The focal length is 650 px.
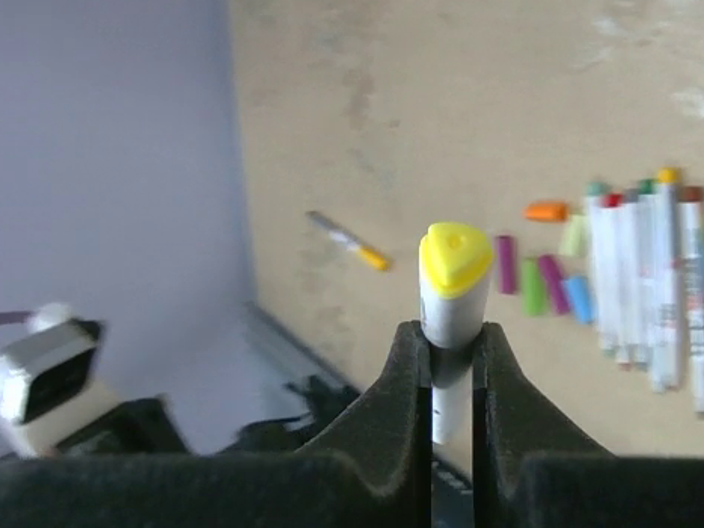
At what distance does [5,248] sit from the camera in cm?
78.9

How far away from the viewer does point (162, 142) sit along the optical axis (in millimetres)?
836

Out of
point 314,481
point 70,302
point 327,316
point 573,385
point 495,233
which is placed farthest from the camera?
point 70,302

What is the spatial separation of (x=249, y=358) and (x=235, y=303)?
9.2 centimetres

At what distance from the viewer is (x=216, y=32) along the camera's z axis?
824mm

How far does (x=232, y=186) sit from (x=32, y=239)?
0.779 ft

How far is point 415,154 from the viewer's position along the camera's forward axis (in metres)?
0.533

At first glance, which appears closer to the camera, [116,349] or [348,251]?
[348,251]

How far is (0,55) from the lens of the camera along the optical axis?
0.730 m

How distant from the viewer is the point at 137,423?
38.8 centimetres

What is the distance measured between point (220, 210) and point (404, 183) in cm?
40.6

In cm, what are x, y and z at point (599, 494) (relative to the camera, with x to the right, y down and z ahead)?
(1.3, 1.2, 3.2)

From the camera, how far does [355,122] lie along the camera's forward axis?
60.0 centimetres

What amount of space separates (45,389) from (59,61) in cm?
50.5

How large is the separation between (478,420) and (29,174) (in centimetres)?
78.9

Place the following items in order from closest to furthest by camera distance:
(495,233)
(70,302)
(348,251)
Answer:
1. (495,233)
2. (348,251)
3. (70,302)

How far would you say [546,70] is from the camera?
0.392m

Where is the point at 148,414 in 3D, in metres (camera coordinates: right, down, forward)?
(-0.114, 0.085, 0.393)

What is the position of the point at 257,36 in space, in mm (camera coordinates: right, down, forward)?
(-100, -247, 735)

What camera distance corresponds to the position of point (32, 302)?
32.34 inches

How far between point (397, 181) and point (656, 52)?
273 mm

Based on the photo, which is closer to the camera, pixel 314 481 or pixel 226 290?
pixel 314 481

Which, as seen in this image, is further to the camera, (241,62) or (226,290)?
(226,290)
